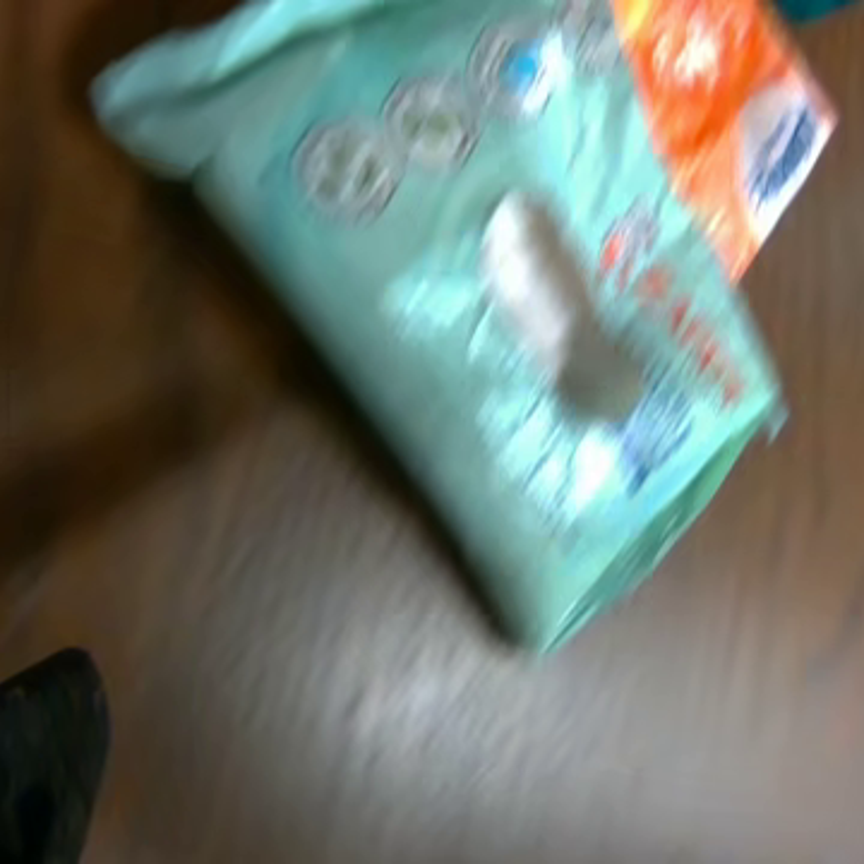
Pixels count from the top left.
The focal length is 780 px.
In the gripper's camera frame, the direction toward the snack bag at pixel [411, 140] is up.
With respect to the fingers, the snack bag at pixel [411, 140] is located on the left.
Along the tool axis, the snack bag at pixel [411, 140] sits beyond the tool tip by 5.4 centimetres.
